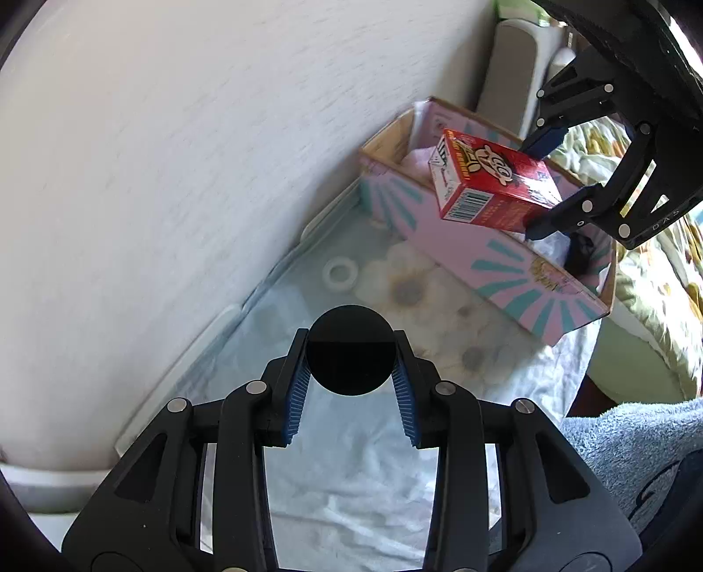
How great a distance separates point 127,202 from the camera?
0.402ft

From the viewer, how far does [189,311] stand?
0.233m

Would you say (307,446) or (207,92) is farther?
(307,446)

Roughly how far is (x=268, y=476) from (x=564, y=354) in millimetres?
407

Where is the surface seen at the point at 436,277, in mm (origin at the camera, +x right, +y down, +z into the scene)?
(107, 1, 329)

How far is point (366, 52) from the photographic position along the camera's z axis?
201 millimetres

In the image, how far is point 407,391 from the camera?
0.275ft

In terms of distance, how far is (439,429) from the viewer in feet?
0.210

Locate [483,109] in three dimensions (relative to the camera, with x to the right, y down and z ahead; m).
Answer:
(0.282, -0.356, 0.444)

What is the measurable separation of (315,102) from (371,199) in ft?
0.499

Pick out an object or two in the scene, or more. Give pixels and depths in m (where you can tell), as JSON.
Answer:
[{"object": "open pink cardboard box", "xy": [505, 259], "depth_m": 0.247}, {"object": "floral tablecloth", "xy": [351, 462], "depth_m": 0.244}, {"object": "black cylinder", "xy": [349, 350], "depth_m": 0.108}, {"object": "white tape ring", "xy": [339, 273]}]

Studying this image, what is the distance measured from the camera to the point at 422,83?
1.018 feet

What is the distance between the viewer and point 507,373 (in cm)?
27.5

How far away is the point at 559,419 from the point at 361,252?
357 mm

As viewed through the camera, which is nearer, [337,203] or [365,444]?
[365,444]

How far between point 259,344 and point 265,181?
18.4 cm

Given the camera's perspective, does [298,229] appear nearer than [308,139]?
No

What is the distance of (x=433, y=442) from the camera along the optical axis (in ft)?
0.213
